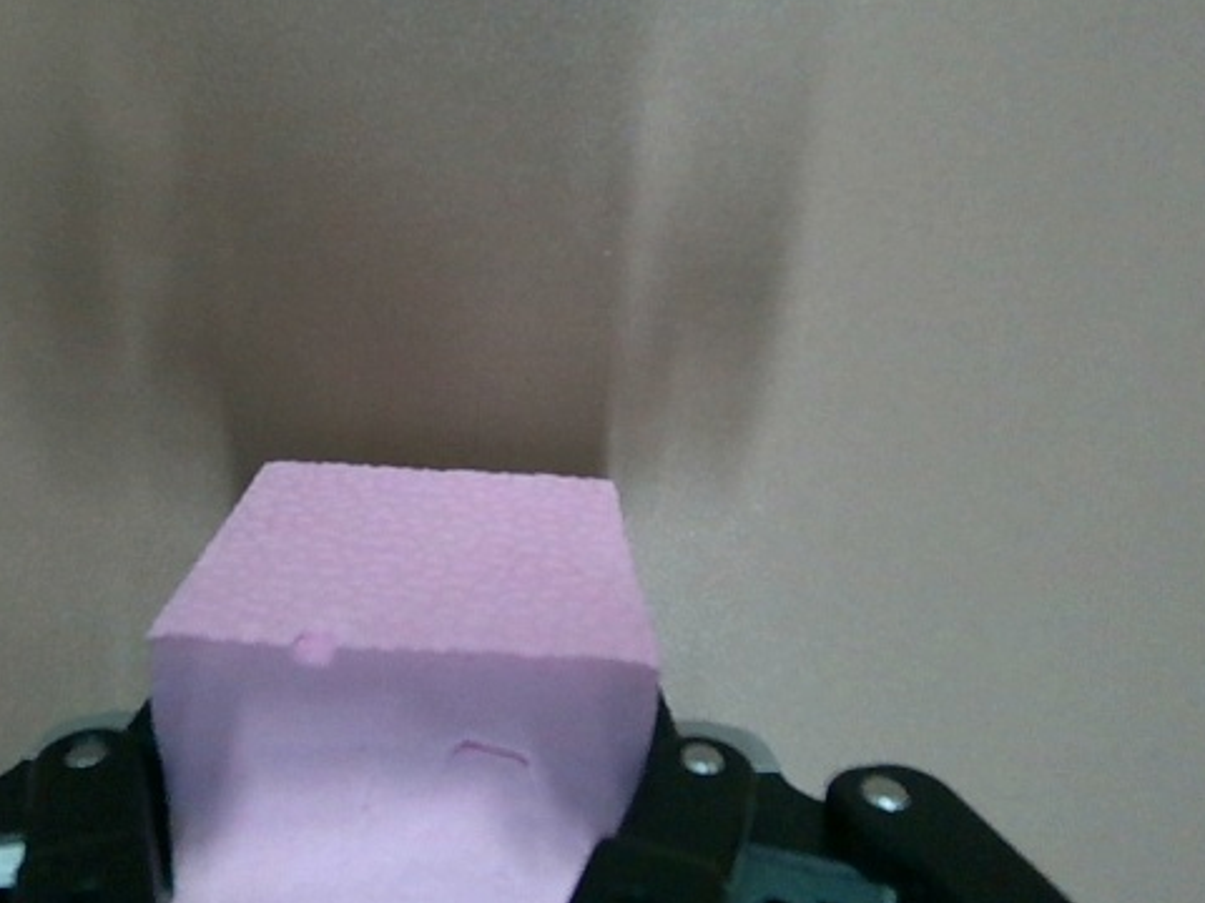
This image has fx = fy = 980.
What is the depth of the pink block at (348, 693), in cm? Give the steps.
True size: about 5.9 cm
Edges: (154, 693), (656, 693)
Size in pixels = 656 - 154 = 502 px
Distance = focal length * true size / size in pixels = 980 * 5.9 / 502 = 11.5 cm
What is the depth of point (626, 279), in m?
0.170
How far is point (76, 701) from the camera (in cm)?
19.2
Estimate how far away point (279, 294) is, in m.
0.172
